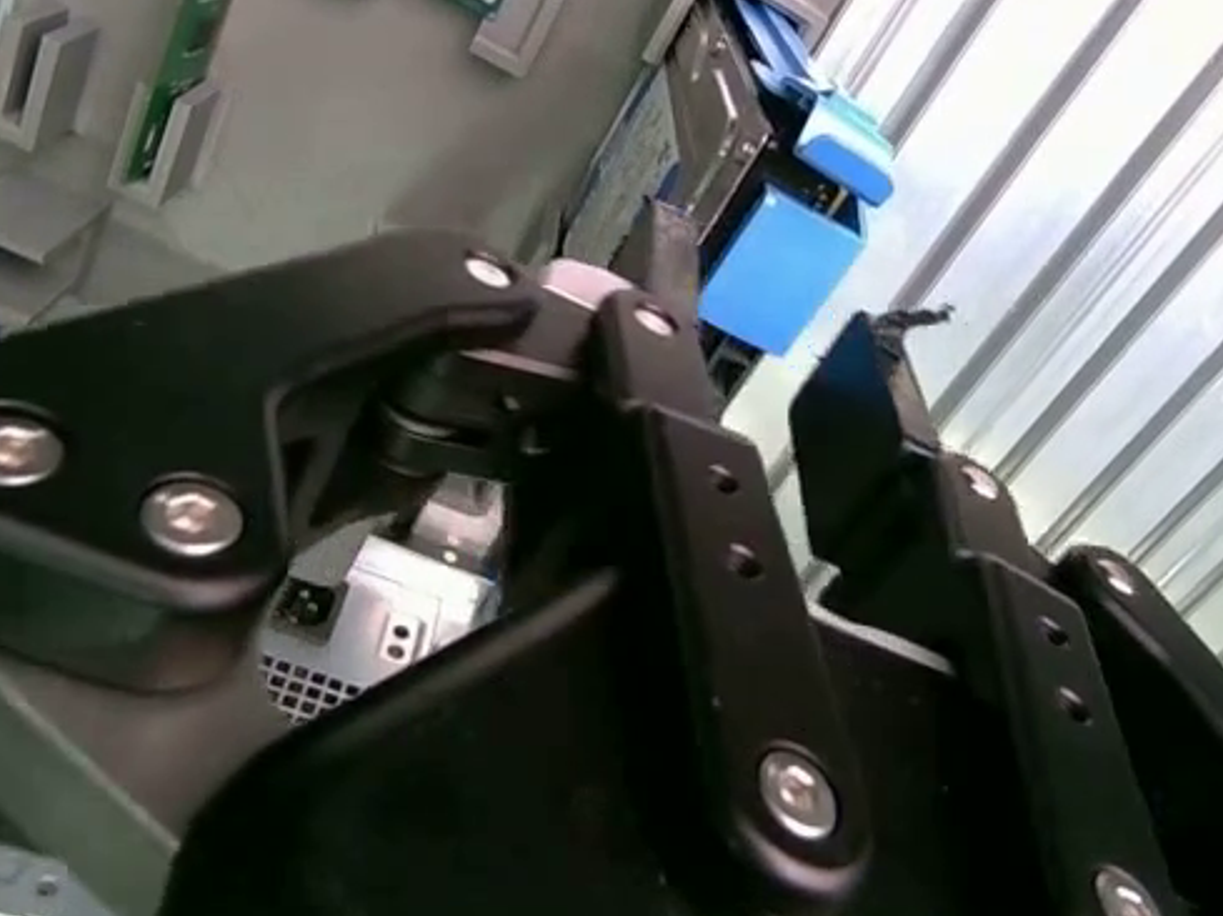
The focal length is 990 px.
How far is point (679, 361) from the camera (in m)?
0.111
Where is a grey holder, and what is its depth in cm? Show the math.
Location: (46, 46)
Edges: (19, 146), (56, 3)
Span in the image = √((56 - 19)² + (146 - 3)²) = 148 px
Actual span ≈ 4.2 cm
Depth = focal length · actual span / span in the image = 990 · 4.2 / 148 = 28.1 cm
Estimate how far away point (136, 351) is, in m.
0.076
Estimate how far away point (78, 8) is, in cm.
28.3
